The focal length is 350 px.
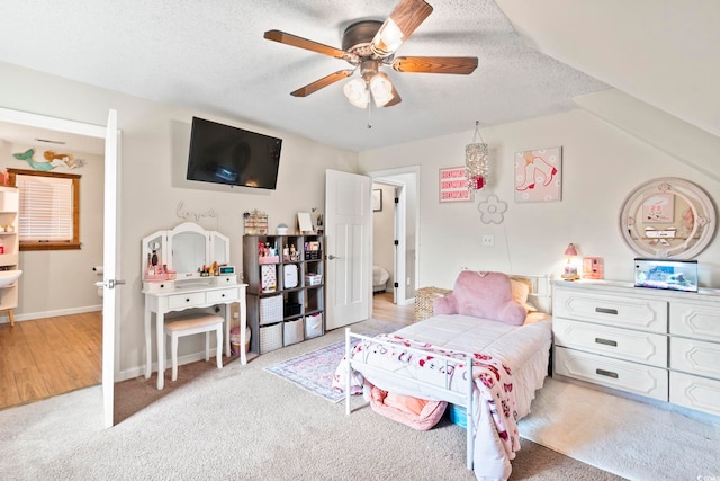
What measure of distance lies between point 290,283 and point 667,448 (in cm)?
323

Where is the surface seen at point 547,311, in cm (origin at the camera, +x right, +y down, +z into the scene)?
(184, 69, 348)

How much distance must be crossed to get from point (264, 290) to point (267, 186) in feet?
3.60

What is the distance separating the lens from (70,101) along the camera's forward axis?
2.69m

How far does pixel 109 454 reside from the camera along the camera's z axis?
1.97 meters

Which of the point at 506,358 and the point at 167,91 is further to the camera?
the point at 167,91

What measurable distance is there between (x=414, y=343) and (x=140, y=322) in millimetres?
2376

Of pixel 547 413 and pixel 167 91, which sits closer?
pixel 547 413

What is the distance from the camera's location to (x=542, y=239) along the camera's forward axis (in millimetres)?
3502

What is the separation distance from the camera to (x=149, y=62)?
2.40 m

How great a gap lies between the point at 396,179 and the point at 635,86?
4.27 metres

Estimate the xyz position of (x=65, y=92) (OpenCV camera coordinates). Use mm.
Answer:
(-2212, -1108, 2668)

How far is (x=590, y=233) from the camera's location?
322 centimetres

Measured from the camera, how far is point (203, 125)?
3.12 metres

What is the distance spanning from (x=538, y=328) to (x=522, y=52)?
2028 millimetres

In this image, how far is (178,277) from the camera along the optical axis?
322 cm

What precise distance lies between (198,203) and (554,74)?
317 centimetres

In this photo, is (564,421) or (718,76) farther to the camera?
(564,421)

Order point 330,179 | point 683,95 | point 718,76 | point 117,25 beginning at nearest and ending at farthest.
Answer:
point 718,76 → point 683,95 → point 117,25 → point 330,179

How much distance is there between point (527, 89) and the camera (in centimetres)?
279

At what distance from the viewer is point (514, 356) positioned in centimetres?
231

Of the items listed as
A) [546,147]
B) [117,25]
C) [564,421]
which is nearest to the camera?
[117,25]

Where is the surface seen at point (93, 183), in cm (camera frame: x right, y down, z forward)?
(-397, -86, 530)
